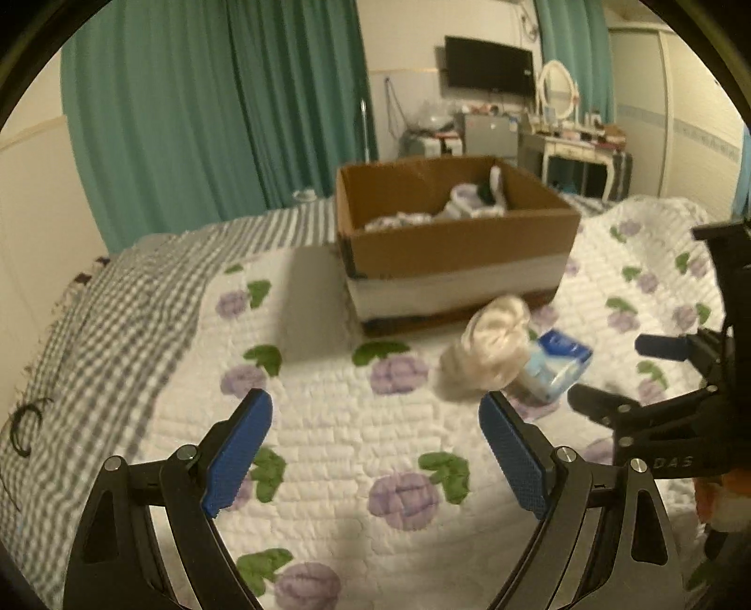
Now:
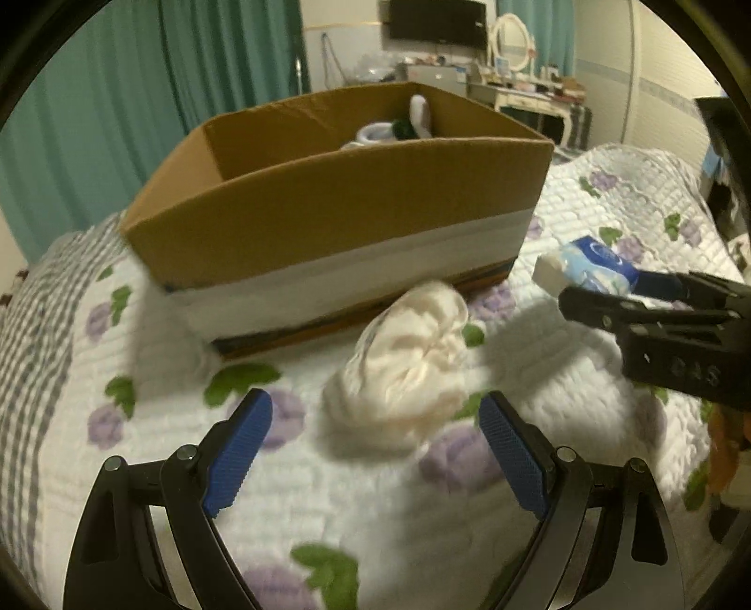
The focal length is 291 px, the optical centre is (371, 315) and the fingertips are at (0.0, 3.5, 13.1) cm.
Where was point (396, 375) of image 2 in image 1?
[491, 341]
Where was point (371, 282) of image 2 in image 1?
[474, 291]
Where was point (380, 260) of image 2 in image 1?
[483, 277]
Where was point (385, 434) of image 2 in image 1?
[484, 377]
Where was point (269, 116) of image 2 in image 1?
[390, 171]
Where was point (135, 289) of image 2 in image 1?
[275, 283]
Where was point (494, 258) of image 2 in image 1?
[546, 285]
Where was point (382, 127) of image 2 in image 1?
[469, 188]
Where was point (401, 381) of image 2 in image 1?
[494, 344]
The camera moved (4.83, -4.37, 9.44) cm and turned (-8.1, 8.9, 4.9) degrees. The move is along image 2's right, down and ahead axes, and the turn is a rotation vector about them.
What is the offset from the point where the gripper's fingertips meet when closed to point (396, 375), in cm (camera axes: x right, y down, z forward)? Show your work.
Same point in image 1: (491, 341)
Lens distortion: small
Corrected for the turn = (491, 341) rotated by (8.1, -8.9, -4.9) degrees = (441, 292)
Shift in y = 292 - 375 = -83 px
Pixels from centre = 292 - 315 = -23 px
Depth = (focal length × move down - pixels from centre × move ahead) / shift = (291 × (-4.37) - (-23) × 9.44) / (-83) = (-1271.67 - (-217.12)) / (-83) = -1054.55 / (-83) = 12.7 cm
Right of the camera = (x - centre x) × depth / focal length = (396 - 371) × 12.7 / 291 = 1.1 cm
Down from the camera = (y - centre y) × depth / focal length = (375 - 315) × 12.7 / 291 = 2.6 cm
From the fingertips = (right, down, depth) - fingertips = (1.1, 2.6, 12.7) - (0.0, 3.5, 13.1) = (1.1, -0.9, -0.4) cm
If I closed now, would that point be between the fingertips? yes
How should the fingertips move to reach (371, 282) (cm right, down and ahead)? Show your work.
Same point in image 1: (474, 291)
Lens distortion: too large to triangulate
Depth by eye ≈ 14.6 cm
Right of the camera = (x - centre x) × depth / focal length = (371 - 371) × 14.6 / 291 = 0.0 cm
Down from the camera = (y - centre y) × depth / focal length = (282 - 315) × 14.6 / 291 = -1.7 cm
From the fingertips = (right, down, depth) - fingertips = (0.0, -1.7, 14.6) - (0.0, 3.5, 13.1) = (0.0, -5.2, 1.5) cm
If I closed now, would that point be between the fingertips? no
